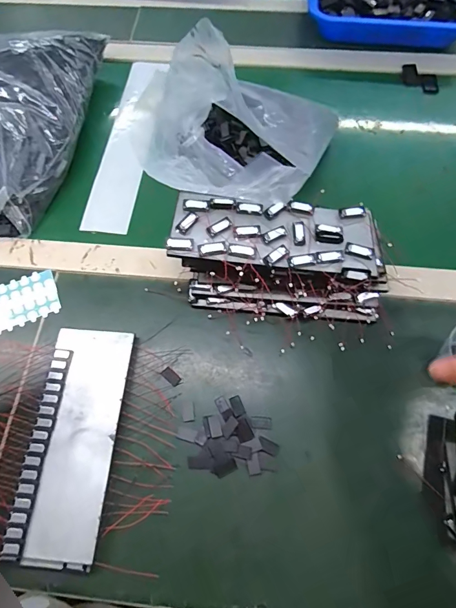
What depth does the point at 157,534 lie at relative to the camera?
329 millimetres

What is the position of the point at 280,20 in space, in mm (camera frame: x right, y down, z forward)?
(93, -505, 626)

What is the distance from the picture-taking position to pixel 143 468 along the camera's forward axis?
1.134 ft

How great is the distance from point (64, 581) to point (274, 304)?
0.312m

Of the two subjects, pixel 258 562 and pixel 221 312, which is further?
pixel 221 312

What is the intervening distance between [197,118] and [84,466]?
371mm

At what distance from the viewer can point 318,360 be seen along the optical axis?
380 millimetres

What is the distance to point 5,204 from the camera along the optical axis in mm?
420

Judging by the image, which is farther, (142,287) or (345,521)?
(142,287)

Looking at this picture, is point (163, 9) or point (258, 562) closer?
point (258, 562)

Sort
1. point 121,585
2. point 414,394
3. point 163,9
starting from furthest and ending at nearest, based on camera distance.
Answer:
point 163,9 > point 414,394 > point 121,585

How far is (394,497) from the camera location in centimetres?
34.8

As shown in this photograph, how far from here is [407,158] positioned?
19.32 inches

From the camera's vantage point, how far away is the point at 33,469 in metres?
0.334

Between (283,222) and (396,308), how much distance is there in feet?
0.535

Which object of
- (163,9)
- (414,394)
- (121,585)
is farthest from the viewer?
(163,9)

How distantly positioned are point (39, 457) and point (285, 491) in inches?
9.09

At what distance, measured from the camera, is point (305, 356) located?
0.383 meters

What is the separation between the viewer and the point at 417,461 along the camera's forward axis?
1.156ft

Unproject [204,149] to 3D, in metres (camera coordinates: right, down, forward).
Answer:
(-0.027, -0.178, 0.410)

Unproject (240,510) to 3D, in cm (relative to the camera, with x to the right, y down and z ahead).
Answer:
(1.1, 18.7, 33.8)

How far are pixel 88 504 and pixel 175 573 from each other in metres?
0.094

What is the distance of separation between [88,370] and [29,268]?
0.156m
